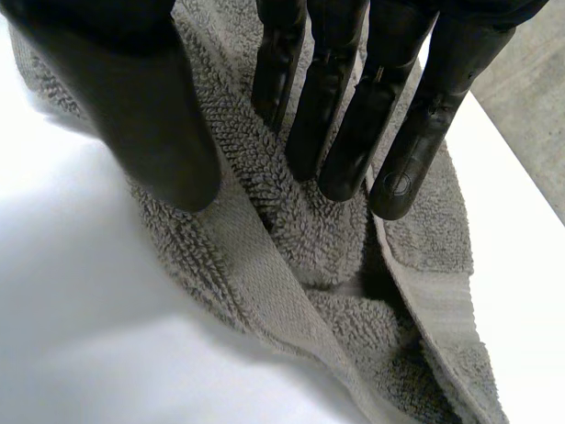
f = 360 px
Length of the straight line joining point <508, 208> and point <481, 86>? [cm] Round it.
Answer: 27 centimetres
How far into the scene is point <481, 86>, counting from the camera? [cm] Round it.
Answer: 62 centimetres
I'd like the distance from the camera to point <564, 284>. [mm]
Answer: 450 millimetres
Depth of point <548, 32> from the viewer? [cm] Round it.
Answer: 54 centimetres
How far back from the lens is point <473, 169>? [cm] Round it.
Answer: 46 centimetres
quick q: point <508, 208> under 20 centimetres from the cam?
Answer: no
